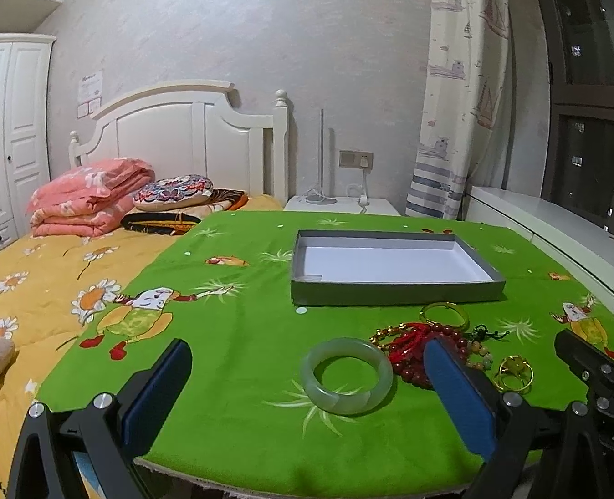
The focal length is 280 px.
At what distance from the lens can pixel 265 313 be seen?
1.007 feet

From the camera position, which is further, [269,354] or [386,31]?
[386,31]

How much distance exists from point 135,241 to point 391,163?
1.238 meters

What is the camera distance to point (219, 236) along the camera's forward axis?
51.9 centimetres

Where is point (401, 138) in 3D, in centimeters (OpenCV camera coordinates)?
(48.1, -57.1, 130.5)

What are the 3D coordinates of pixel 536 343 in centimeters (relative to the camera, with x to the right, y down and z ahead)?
(27.2, 10.7, 23.5)

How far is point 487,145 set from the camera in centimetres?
79.7

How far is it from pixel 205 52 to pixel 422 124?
3.843 feet

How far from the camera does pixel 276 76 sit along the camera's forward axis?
47.97 inches

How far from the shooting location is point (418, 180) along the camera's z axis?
1117mm

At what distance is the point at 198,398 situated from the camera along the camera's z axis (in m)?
0.195

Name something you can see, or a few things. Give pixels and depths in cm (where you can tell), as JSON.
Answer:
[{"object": "empty grey tray", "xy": [396, 292], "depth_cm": 30.9}, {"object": "bed", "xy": [36, 291]}, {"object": "gold bangle", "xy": [444, 313]}, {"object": "pale green jade bangle", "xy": [347, 382]}]

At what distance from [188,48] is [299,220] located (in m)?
1.340

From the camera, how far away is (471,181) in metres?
0.874

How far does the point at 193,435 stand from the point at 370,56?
5.016ft

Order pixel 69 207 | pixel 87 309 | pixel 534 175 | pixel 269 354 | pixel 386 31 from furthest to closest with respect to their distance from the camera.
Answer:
pixel 386 31 > pixel 69 207 > pixel 534 175 > pixel 87 309 > pixel 269 354

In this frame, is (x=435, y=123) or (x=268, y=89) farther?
(x=268, y=89)

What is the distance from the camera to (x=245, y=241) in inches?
19.50
